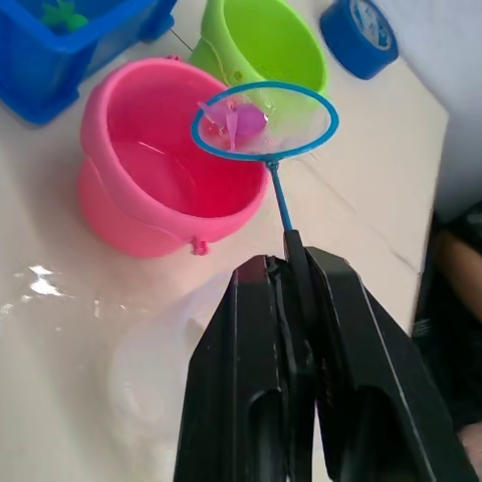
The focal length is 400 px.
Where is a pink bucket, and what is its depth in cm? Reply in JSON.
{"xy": [143, 140], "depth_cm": 28.0}
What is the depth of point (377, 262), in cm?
43.3
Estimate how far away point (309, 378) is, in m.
0.063
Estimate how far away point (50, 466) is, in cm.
20.5
